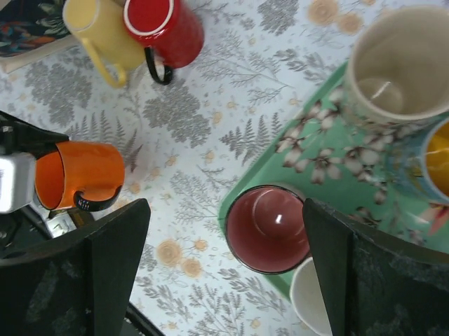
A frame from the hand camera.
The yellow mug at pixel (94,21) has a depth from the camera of 343 millimetres.
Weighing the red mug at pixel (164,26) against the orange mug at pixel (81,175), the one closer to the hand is the orange mug.
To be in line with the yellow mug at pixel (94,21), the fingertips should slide 165 millimetres to the left.
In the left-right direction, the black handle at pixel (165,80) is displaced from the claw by 90 millimetres to the left.
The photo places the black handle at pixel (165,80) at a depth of 416 millimetres.
